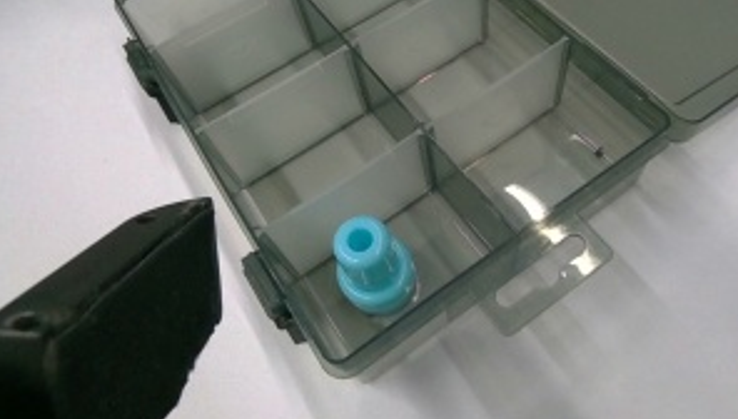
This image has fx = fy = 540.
Prompt: From the point at (467, 155), how far is the point at (664, 200)?
Options: 0.754 metres | 0.164 metres | 0.076 metres | 0.351 metres
Response: 0.076 metres

Prompt: From the point at (260, 73), how far is the point at (123, 295)?
Options: 0.526 metres | 0.861 metres | 0.197 metres | 0.322 metres
Response: 0.197 metres

Prompt: From the point at (125, 248), how far is the point at (592, 417)?
Options: 0.256 metres | 0.151 metres
Response: 0.151 metres

Prompt: The point at (260, 73) is how far from the camera?
Options: 0.127 metres | 0.251 metres
Response: 0.251 metres

Prompt: which of the point at (664, 200) and the point at (123, 295) does the camera see from farther away
Options: the point at (123, 295) | the point at (664, 200)
Response: the point at (664, 200)

